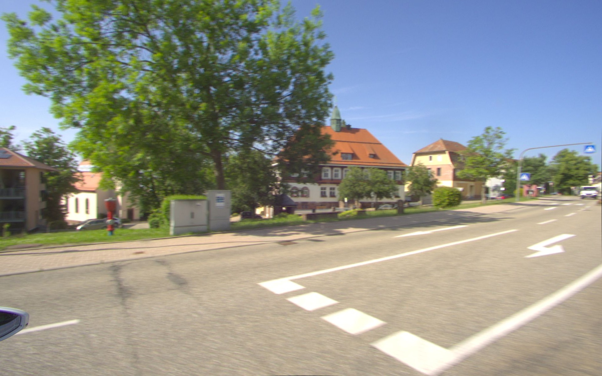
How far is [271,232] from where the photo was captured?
33.8 feet

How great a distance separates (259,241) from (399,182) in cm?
6123

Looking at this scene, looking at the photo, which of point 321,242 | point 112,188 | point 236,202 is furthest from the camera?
point 236,202

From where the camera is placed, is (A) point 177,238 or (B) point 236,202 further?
(B) point 236,202

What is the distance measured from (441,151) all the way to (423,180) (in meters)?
15.8

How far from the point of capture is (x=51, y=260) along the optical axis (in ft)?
21.7

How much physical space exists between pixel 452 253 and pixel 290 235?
4.76m

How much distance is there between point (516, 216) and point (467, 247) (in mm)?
11790

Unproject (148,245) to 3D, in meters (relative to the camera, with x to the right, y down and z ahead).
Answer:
(-4.10, 1.33, 8.23)

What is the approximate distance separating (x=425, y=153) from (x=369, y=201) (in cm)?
2023

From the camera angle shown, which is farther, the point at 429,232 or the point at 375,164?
the point at 375,164

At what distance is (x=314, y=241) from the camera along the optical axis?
9.04 metres

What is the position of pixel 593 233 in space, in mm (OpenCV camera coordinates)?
(9665, 1271, 10181)

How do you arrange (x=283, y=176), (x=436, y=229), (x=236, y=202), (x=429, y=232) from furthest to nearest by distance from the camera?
(x=236, y=202) → (x=283, y=176) → (x=436, y=229) → (x=429, y=232)

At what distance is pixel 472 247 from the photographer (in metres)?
7.67

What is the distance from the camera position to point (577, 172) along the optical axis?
78.0 meters

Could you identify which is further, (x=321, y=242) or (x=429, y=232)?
(x=429, y=232)

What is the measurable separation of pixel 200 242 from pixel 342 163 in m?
54.6

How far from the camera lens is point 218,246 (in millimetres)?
8170

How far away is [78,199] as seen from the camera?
7813 cm

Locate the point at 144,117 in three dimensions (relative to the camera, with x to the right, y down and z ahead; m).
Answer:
(-5.07, -2.37, 9.94)

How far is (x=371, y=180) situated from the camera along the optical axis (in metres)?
53.6

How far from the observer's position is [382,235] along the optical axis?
9.96 m
